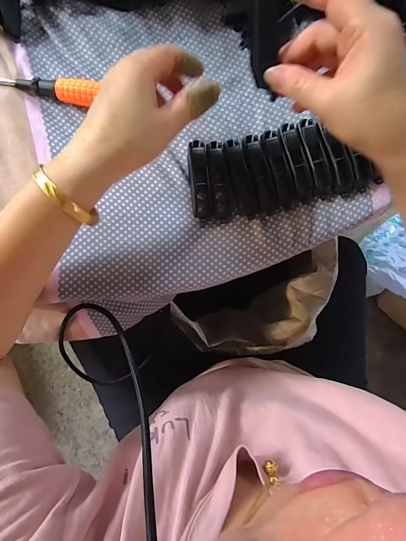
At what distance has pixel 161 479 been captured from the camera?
0.228 meters

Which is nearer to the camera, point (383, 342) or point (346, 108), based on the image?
point (346, 108)

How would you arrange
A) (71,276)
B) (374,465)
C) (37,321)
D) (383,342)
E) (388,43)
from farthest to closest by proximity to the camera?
(383,342)
(37,321)
(71,276)
(374,465)
(388,43)

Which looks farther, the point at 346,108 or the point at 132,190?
the point at 132,190

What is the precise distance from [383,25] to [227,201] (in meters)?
0.163

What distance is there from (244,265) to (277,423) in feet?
0.502

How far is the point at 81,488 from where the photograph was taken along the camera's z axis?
223 millimetres

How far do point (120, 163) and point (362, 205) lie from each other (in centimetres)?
23.3

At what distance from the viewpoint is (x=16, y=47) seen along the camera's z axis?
30.8 centimetres

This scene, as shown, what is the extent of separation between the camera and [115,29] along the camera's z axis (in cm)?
30.7

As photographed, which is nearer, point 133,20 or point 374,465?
point 374,465

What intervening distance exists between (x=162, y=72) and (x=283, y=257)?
186 mm

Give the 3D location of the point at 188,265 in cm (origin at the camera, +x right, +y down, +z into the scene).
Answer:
(-1.4, -0.5, 29.7)

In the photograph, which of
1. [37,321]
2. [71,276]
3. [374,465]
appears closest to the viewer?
[374,465]

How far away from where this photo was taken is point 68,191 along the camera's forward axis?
0.657ft

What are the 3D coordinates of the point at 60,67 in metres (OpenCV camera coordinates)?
(-0.142, -0.202, 0.307)

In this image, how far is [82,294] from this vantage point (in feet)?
0.980

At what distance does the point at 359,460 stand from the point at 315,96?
26.8 centimetres

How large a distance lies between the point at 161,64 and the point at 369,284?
1036 mm

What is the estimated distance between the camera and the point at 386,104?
0.624ft

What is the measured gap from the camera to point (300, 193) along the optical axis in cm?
29.9

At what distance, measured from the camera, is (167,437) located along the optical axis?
0.264m

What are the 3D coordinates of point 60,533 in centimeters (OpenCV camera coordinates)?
(-8.2, 15.1, 17.6)
